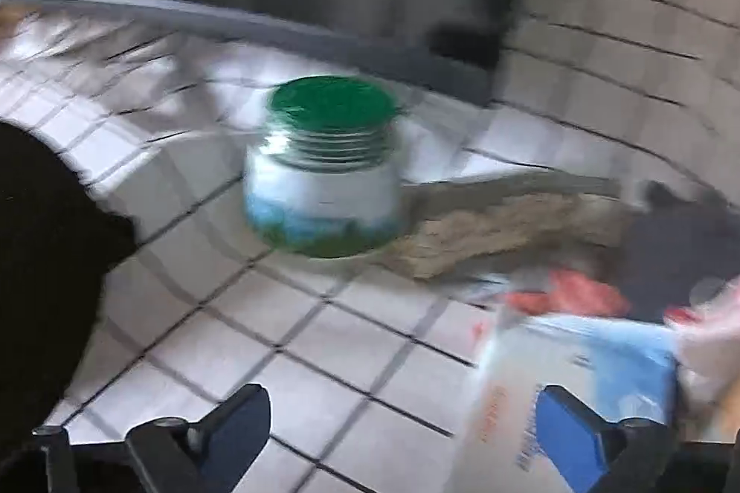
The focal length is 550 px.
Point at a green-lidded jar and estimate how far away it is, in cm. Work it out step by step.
Pixel: (320, 172)
Edges: (246, 166), (397, 166)
Size in pixels = 397 - 246 = 151 px
Actual size ≈ 7.5 cm
Depth = focal length · actual size / size in pixels = 550 · 7.5 / 151 = 27.3 cm
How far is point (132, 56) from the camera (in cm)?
40.4
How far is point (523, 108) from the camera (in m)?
0.325
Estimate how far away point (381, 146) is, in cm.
25.6
